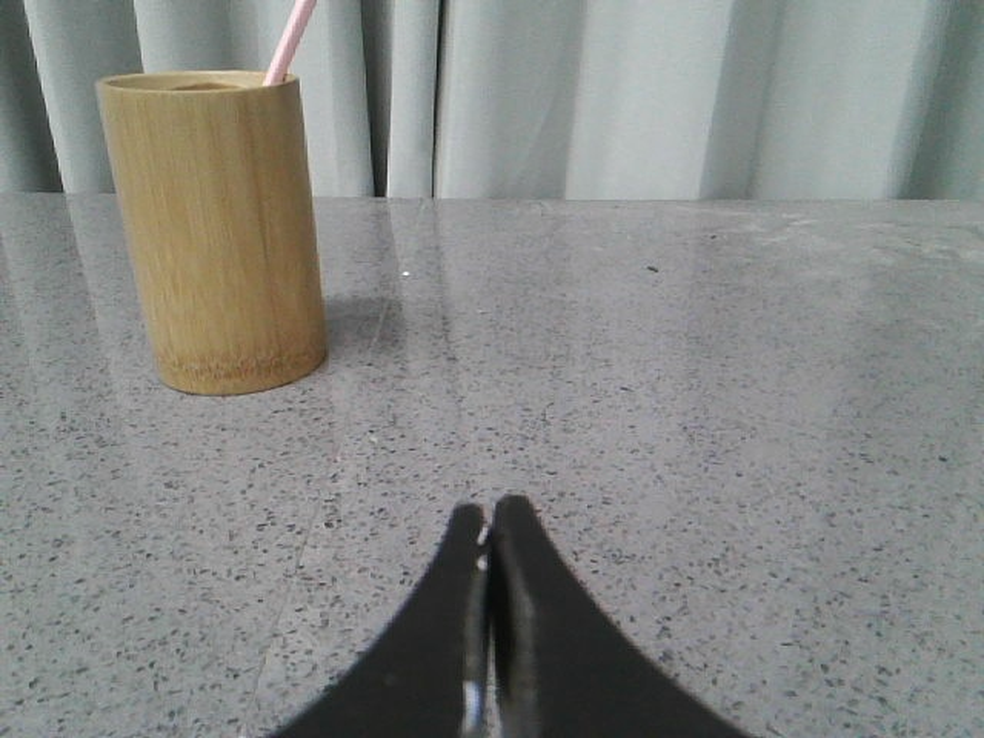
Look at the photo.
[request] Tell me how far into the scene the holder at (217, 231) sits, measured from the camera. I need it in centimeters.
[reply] 30.1 centimeters
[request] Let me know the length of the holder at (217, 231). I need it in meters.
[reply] 0.143 meters
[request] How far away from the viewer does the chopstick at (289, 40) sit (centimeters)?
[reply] 33.4 centimeters
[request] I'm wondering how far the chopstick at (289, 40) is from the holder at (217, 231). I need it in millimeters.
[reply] 96 millimeters
